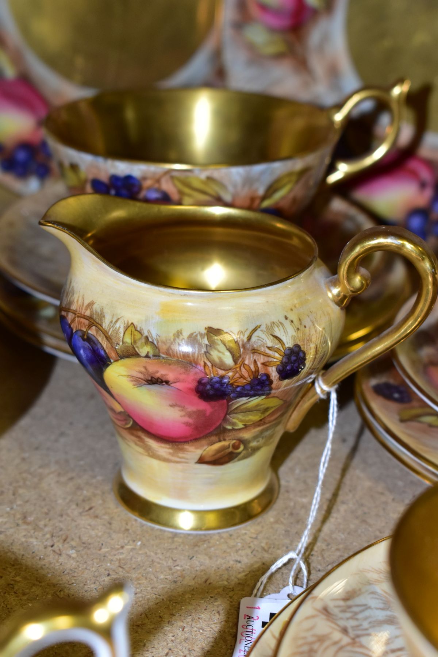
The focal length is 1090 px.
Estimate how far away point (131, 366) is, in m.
0.261
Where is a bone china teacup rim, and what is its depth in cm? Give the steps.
Location: (188, 92)
Opposite edges: (43, 123), (340, 126)
Apparent size = sqrt((340 - 43)^2 + (126 - 123)^2) = 297 px
Physical size ≈ 9.9 cm
Distance from the camera = focal length * physical size / apparent size = 1090 * 9.9 / 297 = 36.3 cm
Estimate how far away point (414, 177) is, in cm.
40.5
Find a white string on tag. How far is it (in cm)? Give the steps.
Location: (315, 500)
Opposite edges: (260, 595), (337, 386)
Apparent size = sqrt((337 - 260)^2 + (595 - 386)^2) = 223 px
Physical size ≈ 5.8 cm
Distance from the camera = focal length * physical size / apparent size = 1090 * 5.8 / 223 = 28.3 cm
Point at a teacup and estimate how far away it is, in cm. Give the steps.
Location: (207, 146)
Opposite edges: (52, 146), (394, 141)
Apparent size = sqrt((394 - 52)^2 + (146 - 141)^2) = 342 px
Physical size ≈ 11.5 cm
Distance from the camera = focal length * physical size / apparent size = 1090 * 11.5 / 342 = 36.7 cm
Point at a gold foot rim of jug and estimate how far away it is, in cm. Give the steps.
Location: (195, 515)
Opposite edges: (117, 500), (266, 510)
Apparent size = sqrt((266 - 117)^2 + (510 - 500)^2) = 149 px
Physical size ≈ 4.0 cm
Distance from the camera = focal length * physical size / apparent size = 1090 * 4.0 / 149 = 29.3 cm
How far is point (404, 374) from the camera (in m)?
0.315
